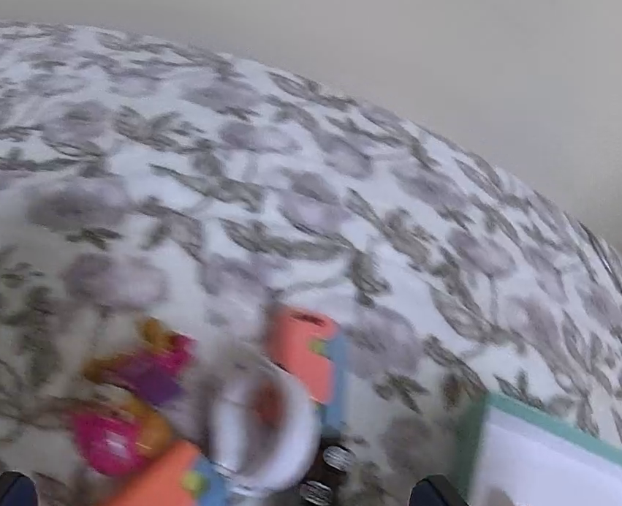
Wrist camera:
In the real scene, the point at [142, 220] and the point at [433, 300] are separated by 206 mm, point to point.
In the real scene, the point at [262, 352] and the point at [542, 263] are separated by 292 mm, point to point.
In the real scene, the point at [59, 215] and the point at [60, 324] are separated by 87 mm, point to point.
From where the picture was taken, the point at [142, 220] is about 284 mm away.
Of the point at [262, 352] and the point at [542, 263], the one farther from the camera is the point at [542, 263].
